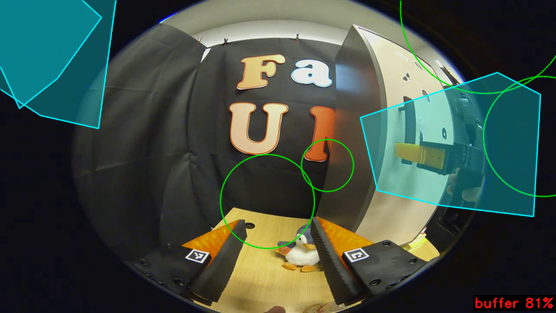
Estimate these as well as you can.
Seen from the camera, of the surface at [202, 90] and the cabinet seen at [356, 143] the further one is the surface at [202, 90].
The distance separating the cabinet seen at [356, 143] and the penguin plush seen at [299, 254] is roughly 42.4 cm.
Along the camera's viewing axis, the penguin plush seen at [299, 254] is 35.6 cm out.
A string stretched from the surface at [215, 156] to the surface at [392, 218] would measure 90.4 cm.
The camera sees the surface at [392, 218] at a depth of 22.5 cm.
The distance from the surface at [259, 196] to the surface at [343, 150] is 57.2 cm.
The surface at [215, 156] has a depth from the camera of 80.6 cm.
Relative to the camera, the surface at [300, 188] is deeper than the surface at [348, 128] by 36.8 cm.
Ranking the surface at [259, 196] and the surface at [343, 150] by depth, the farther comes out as the surface at [259, 196].
